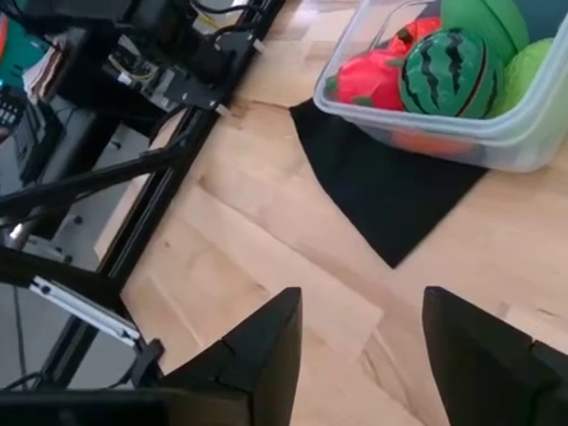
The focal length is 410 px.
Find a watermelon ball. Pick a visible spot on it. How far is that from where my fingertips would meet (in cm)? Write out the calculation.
Where the fingertips would meet: at (370, 302), depth: about 10.9 cm
Watermelon ball: at (451, 83), depth: about 22.7 cm
Forward = object depth - fingertip depth = 22.7 - 10.9 = 11.8 cm
Right of the fingertips: about 5.6 cm
Down from the fingertips: about -10.1 cm
Straight-line distance = sqrt(forward^2 + right^2 + down^2) = sqrt(11.8^2 + 5.6^2 + (-10.1)^2) = 16.5 cm
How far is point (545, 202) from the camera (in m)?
0.259
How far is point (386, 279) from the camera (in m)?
0.316
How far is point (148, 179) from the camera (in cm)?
62.1
